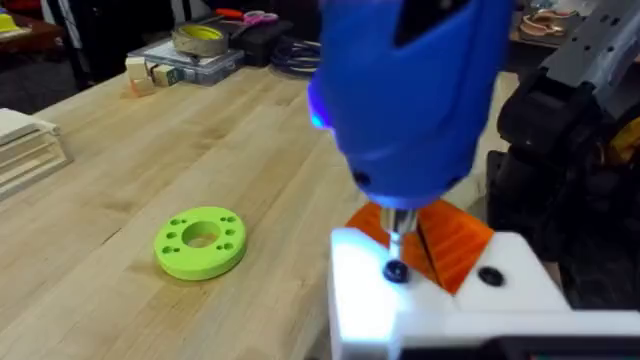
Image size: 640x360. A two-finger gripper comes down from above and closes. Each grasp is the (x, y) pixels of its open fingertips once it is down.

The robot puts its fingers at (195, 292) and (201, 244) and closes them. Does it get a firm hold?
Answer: Yes

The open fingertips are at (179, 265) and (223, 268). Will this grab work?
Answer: No

